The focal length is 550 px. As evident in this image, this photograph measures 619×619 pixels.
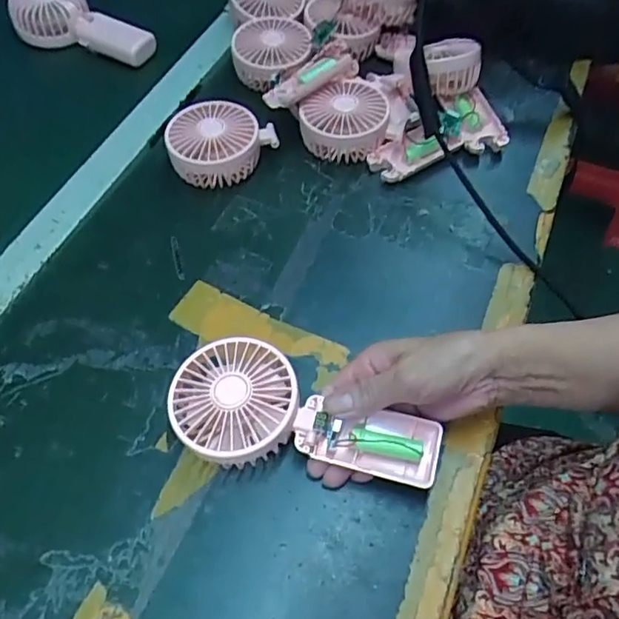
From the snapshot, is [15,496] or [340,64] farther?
[340,64]

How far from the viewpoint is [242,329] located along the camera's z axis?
45.1 cm

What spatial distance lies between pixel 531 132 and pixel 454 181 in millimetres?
127

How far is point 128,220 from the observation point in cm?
52.4

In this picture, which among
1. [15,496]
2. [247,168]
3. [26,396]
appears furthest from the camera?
[247,168]

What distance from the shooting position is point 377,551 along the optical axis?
35.8 cm

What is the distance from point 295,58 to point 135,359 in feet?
1.21

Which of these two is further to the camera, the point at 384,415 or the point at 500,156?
the point at 500,156

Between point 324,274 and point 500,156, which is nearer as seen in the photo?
point 324,274

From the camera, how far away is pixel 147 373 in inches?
17.01

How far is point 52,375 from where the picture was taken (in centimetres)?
43.5

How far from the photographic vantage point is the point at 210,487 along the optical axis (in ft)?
1.25

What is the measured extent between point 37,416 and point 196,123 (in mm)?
292

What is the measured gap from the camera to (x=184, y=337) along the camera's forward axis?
45.2 centimetres

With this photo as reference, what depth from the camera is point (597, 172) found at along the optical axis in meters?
1.25

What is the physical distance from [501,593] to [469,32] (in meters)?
0.54

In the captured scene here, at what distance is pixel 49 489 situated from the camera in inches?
15.24

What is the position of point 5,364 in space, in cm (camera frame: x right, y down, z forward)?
(-24.1, 4.4, 43.9)

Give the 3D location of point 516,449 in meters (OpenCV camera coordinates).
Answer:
(0.193, 0.130, 0.516)

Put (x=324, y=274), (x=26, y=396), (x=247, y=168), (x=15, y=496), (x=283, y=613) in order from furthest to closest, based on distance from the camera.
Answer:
(x=247, y=168), (x=324, y=274), (x=26, y=396), (x=15, y=496), (x=283, y=613)

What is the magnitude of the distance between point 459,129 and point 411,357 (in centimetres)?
30.3

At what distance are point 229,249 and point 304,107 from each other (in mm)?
161

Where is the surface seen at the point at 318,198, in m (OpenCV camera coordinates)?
(0.009, -0.107, 0.534)
